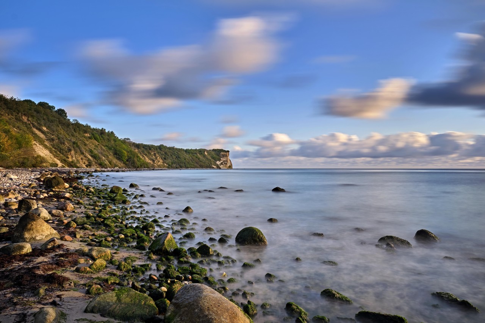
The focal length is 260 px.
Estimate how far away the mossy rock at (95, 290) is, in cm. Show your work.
Edges: (86, 292), (102, 287)
Actual size: about 30.7 cm
Size in the image = sqrt((102 - 86)^2 + (292 - 287)^2) = 17 px
Distance = focal length * actual size / size in the image = 260 * 30.7 / 17 = 469.5 cm
